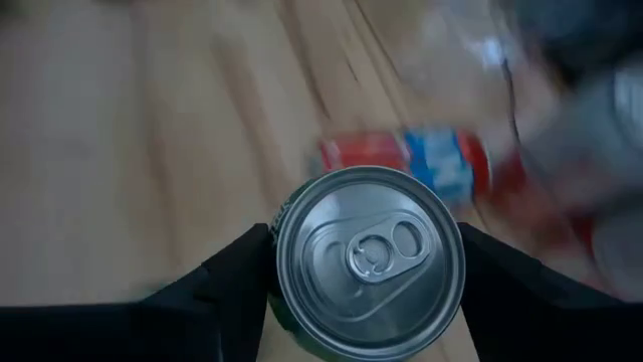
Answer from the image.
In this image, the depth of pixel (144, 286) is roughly 0.231 meters.
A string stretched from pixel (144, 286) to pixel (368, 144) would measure 0.197 meters.
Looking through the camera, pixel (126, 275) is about 0.234 meters away.
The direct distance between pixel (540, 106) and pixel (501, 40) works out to 0.082 meters.
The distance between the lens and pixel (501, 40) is 0.335 meters.
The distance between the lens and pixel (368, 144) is 0.260 meters.
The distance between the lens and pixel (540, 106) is 0.306 meters.
